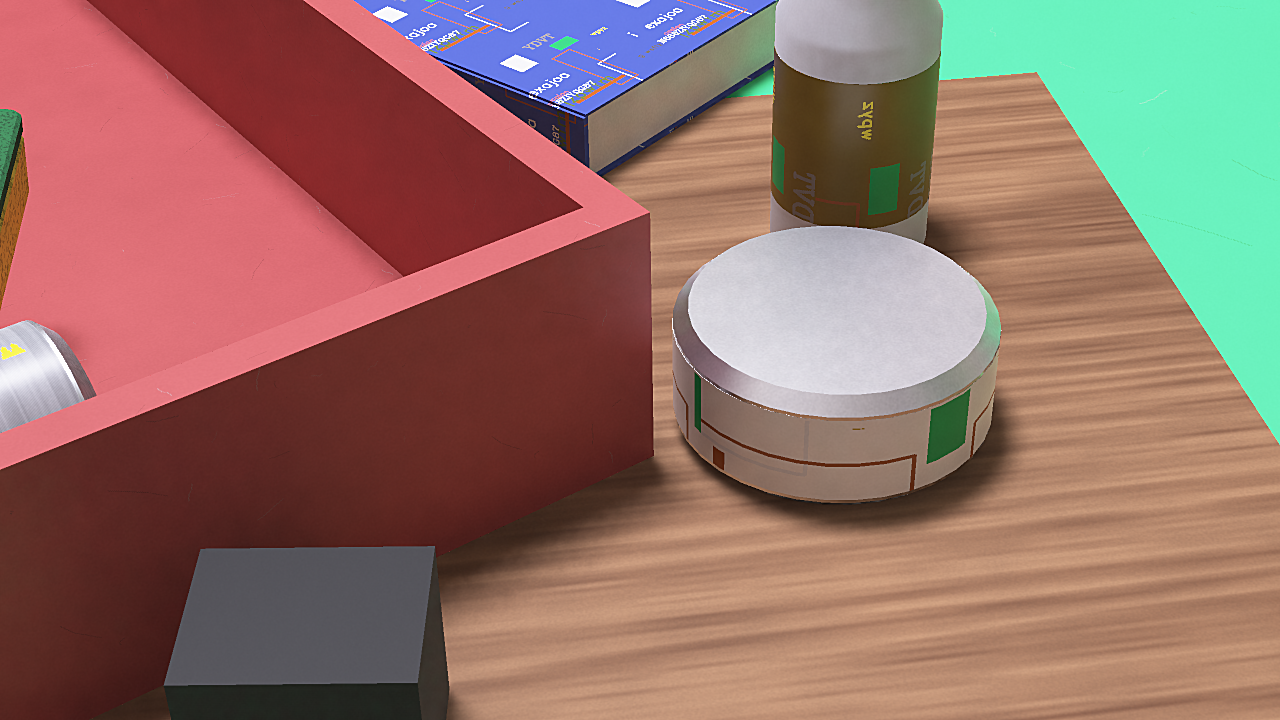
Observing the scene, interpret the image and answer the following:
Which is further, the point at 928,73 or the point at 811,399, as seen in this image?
the point at 928,73

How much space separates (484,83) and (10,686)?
0.278 meters

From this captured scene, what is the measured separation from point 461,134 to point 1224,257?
23.5 centimetres

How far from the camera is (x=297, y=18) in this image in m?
0.582

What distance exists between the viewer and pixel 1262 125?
65.8 cm

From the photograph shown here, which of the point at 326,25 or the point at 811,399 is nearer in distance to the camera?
the point at 811,399

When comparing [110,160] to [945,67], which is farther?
[945,67]

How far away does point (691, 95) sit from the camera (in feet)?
2.180

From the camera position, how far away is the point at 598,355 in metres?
0.490

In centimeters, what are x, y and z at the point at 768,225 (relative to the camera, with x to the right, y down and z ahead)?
(4.0, -4.1, 61.2)

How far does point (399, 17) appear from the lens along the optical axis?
674mm

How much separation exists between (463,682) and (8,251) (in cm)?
16.9

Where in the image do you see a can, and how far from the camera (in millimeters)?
[834, 364], 493 millimeters

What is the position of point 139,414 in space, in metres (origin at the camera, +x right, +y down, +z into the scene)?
(-0.105, 0.011, 0.415)

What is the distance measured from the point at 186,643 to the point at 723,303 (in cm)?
17.5

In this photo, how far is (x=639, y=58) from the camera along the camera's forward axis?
647 millimetres

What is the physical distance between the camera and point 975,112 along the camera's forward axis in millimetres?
667

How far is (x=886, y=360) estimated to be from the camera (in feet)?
1.622
